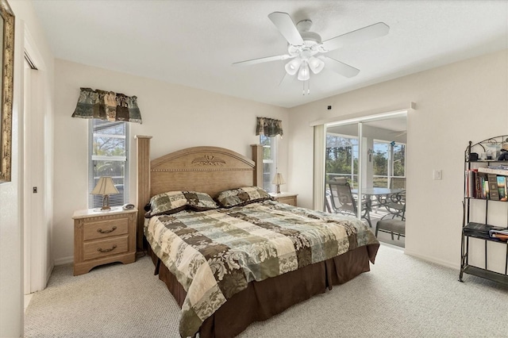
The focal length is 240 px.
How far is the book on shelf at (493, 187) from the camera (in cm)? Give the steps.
Opposite edges: (492, 174), (494, 200)
True size: about 27.9 cm
Size in pixels = sqrt((494 - 492)^2 + (200 - 174)^2) = 26 px
Distance = focal length * true size / size in pixels = 240 * 27.9 / 26 = 257.5 cm
